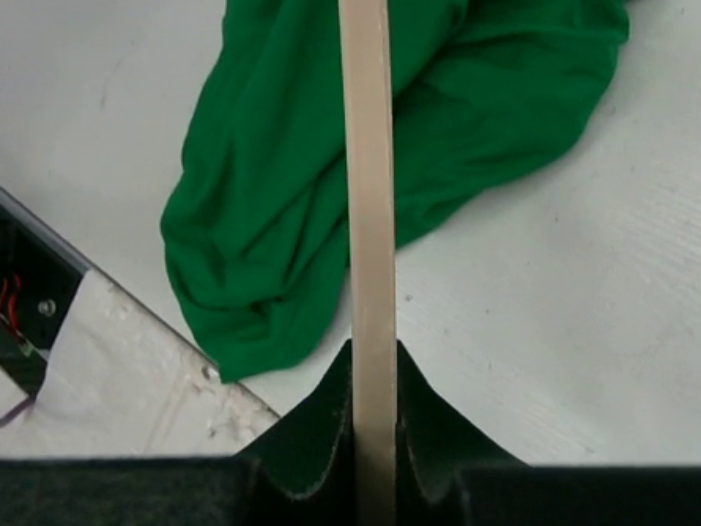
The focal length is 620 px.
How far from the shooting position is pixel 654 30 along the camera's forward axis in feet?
1.104

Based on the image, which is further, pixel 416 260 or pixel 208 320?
pixel 208 320

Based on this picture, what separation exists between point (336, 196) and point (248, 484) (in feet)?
1.172

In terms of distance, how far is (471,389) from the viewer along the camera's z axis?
363 mm

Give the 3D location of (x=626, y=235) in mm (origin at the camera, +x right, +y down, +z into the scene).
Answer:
(152, -15, 333)

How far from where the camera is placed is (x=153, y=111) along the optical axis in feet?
1.637

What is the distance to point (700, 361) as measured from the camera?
1.019 feet

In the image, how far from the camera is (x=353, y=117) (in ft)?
0.313

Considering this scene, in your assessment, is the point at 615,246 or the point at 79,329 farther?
the point at 79,329

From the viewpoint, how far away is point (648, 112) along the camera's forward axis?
13.14 inches

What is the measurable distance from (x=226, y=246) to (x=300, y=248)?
5.3 centimetres

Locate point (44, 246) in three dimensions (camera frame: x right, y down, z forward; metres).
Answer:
(-0.255, -0.014, 0.528)

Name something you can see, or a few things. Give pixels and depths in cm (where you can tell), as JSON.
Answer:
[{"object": "hanger bar", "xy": [367, 111]}, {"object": "t-shirt", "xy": [293, 175], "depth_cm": 38.9}]

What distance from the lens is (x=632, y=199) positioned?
13.11 inches

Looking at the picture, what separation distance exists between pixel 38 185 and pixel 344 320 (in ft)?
1.059

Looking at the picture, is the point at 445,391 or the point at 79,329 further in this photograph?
the point at 79,329

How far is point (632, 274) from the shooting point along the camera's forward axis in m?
0.329

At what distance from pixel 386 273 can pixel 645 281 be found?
0.909ft
